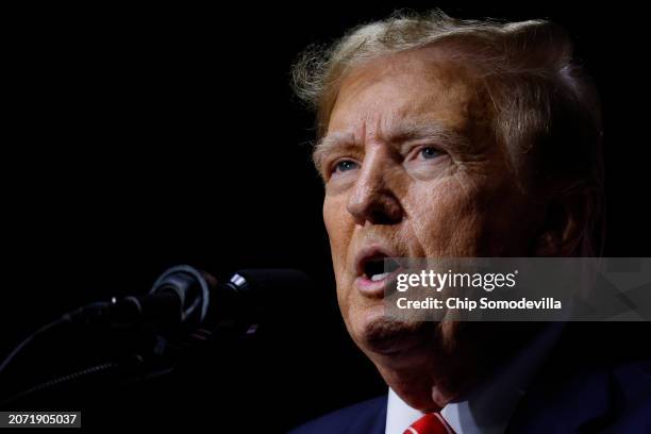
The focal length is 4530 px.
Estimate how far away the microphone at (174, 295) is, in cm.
285.5
